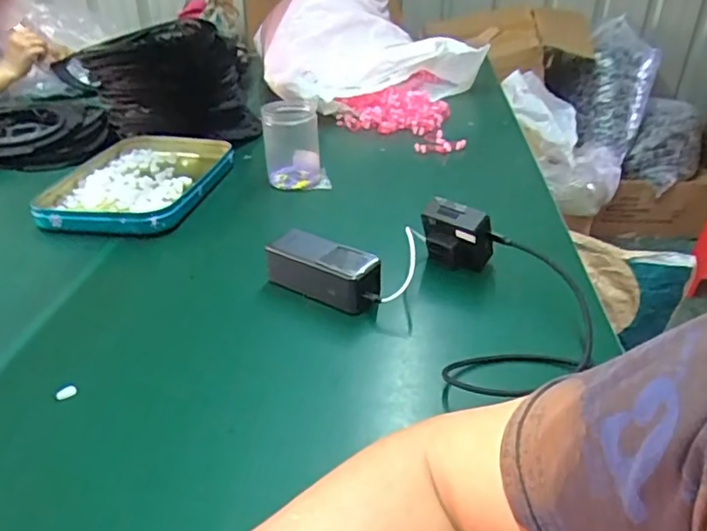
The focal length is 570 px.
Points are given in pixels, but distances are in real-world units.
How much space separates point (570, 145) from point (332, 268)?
2.031m

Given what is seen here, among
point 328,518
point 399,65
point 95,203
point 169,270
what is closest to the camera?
point 328,518

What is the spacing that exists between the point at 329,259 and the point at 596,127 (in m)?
2.423

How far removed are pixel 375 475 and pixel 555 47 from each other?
273.2cm

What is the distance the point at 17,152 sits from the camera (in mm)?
1060

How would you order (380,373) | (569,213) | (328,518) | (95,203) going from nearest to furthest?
(328,518)
(380,373)
(95,203)
(569,213)

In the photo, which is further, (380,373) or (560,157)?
(560,157)

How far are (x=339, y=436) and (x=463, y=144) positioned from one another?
2.546ft

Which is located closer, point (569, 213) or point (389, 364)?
point (389, 364)

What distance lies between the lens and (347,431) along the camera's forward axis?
50.0 centimetres

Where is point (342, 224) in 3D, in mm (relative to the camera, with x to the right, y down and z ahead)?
(-18, -67, 945)

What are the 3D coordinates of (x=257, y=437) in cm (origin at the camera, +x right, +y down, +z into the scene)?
(-8.4, 14.9, 50.0)

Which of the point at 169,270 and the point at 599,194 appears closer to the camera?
the point at 169,270

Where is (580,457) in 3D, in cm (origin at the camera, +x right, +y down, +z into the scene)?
(10.2, 8.6, 25.8)

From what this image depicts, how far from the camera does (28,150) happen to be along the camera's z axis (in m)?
1.068

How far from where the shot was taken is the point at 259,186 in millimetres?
977

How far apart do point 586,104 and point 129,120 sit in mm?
2219

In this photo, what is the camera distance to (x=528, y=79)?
2288mm

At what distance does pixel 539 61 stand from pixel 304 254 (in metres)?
2.260

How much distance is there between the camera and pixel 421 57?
146.9 cm

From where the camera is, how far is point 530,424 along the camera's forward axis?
30.2cm

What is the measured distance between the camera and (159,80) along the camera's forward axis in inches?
41.83

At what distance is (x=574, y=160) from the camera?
238.5 centimetres
